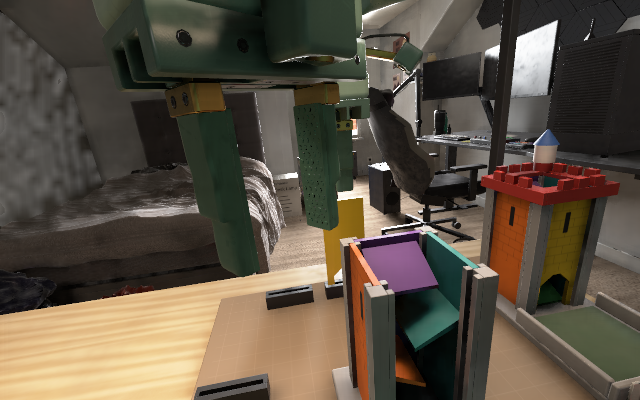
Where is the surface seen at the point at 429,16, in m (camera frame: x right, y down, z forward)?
(1.142, -1.914, 2.888)

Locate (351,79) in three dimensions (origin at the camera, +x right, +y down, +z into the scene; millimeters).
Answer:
(17, -65, 148)

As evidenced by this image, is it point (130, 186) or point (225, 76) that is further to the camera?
point (130, 186)

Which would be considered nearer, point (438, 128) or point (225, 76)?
point (225, 76)

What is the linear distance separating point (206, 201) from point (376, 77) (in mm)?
4766

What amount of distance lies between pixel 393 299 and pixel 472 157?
3.252 meters

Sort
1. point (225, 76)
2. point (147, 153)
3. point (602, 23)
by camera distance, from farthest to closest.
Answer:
1. point (147, 153)
2. point (602, 23)
3. point (225, 76)

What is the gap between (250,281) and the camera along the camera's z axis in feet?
1.584

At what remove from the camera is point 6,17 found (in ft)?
7.058

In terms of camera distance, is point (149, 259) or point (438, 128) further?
point (438, 128)

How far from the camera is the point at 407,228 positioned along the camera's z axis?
89.90 inches

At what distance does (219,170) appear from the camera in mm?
111

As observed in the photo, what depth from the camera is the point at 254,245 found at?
0.129 meters

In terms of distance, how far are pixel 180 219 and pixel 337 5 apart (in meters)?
1.420

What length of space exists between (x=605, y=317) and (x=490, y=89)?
7.512ft

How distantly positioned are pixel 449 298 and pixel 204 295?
39.1 centimetres

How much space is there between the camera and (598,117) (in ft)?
3.884

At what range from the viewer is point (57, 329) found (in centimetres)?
40.6

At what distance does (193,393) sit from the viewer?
277 millimetres

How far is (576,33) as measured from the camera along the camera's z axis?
1803 millimetres

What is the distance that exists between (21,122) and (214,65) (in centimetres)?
314.4

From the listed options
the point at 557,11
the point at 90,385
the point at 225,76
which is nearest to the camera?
the point at 225,76

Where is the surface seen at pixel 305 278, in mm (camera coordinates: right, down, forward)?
(-25, 135, 477)
